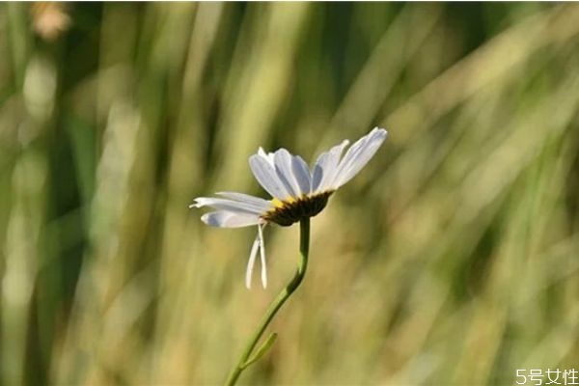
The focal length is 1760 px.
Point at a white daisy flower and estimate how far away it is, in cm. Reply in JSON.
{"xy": [288, 191], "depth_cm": 38.6}
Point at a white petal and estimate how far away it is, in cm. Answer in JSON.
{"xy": [228, 205], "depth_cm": 37.4}
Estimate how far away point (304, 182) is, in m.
0.385
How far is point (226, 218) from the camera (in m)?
0.378
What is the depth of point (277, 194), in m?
0.384
